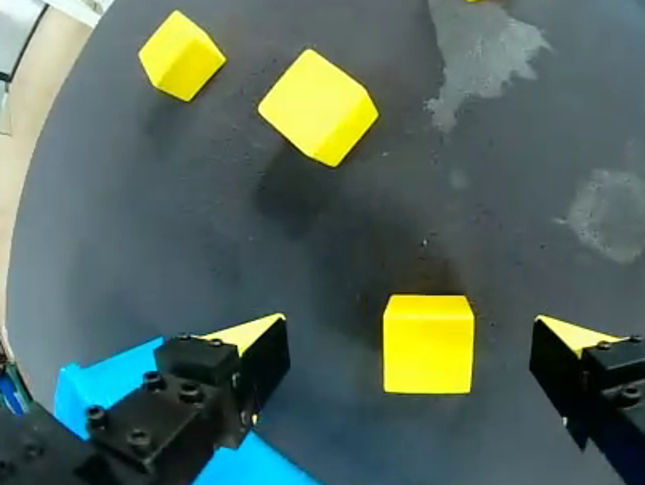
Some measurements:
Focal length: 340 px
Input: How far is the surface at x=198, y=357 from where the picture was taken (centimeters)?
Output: 8.1
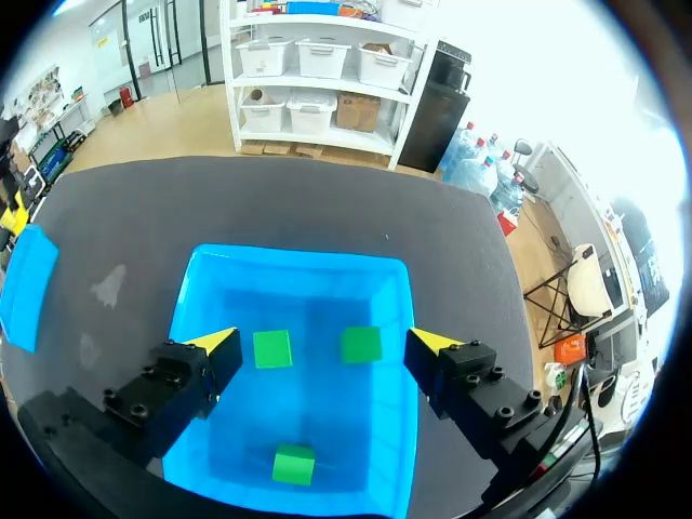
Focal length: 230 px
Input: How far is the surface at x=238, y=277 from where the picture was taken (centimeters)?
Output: 18.6
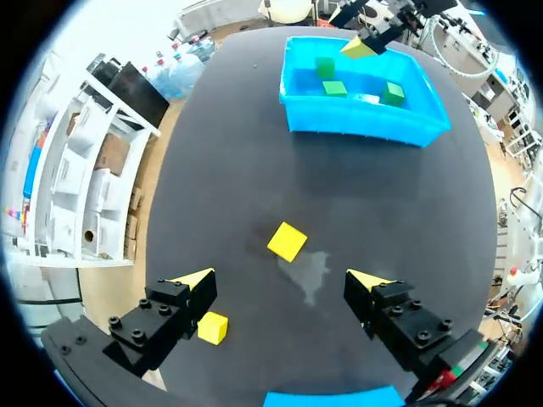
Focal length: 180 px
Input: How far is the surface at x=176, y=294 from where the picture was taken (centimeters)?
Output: 6.4
